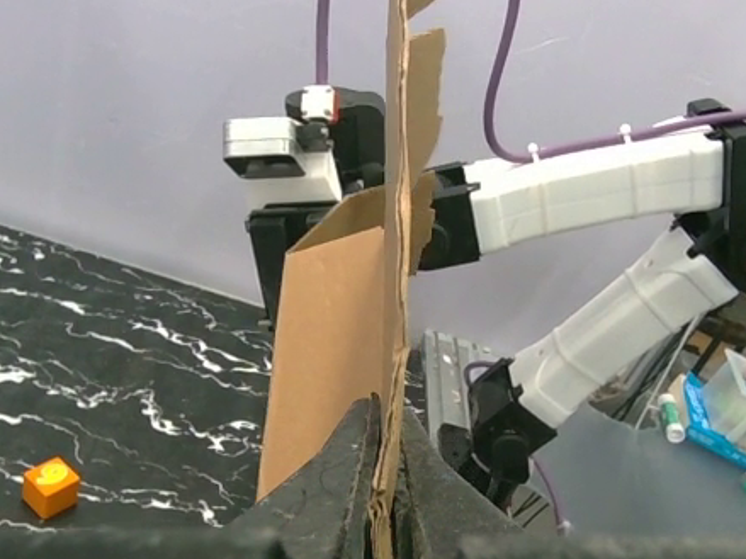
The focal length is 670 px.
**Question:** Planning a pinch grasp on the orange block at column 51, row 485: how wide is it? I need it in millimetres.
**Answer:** 40 millimetres.

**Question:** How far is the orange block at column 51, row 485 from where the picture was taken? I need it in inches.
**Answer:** 19 inches.

